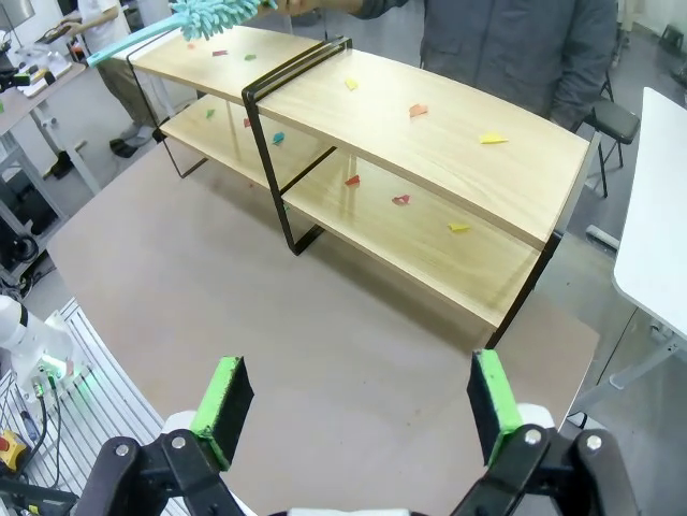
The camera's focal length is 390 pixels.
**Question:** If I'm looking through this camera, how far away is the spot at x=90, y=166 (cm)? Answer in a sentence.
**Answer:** The estimated depth of the spot at x=90, y=166 from the camera is 233.5 cm.

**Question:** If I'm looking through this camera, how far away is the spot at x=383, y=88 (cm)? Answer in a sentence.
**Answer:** The estimated depth of the spot at x=383, y=88 from the camera is 47.6 cm.

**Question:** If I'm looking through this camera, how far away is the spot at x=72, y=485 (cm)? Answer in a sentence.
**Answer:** The estimated depth of the spot at x=72, y=485 from the camera is 62.2 cm.

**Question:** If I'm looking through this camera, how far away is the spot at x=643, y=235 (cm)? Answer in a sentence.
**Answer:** The estimated depth of the spot at x=643, y=235 from the camera is 71.9 cm.

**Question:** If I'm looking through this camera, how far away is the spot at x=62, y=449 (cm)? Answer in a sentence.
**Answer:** The estimated depth of the spot at x=62, y=449 from the camera is 66.9 cm.

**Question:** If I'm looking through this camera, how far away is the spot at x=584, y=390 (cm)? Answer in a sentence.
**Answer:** The estimated depth of the spot at x=584, y=390 from the camera is 132.2 cm.

